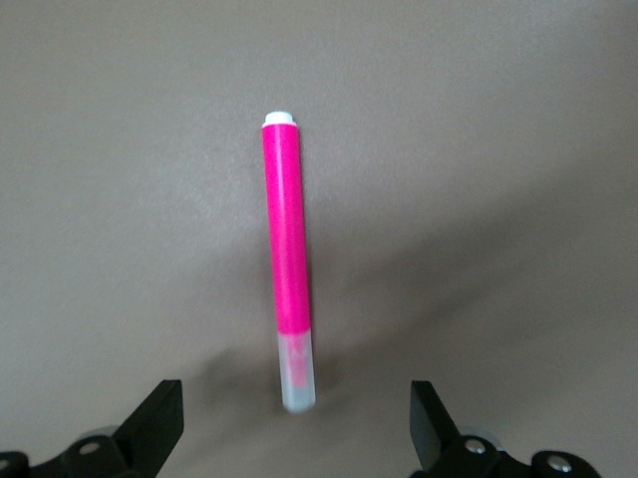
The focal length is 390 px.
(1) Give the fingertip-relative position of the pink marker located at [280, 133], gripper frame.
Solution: Left by 0.6 cm, then up by 10.6 cm, then back by 0.4 cm.
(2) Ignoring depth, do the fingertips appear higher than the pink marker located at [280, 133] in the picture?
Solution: No.
